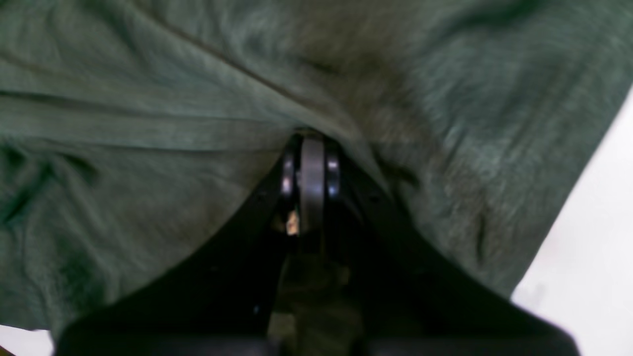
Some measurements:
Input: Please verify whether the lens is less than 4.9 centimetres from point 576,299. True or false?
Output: false
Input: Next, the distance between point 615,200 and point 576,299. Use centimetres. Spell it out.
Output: four centimetres
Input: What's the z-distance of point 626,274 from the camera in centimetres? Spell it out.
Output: ten centimetres
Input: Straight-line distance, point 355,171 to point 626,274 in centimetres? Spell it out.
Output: eleven centimetres
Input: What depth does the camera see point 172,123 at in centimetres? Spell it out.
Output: eleven centimetres
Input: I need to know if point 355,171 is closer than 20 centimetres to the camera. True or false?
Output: true
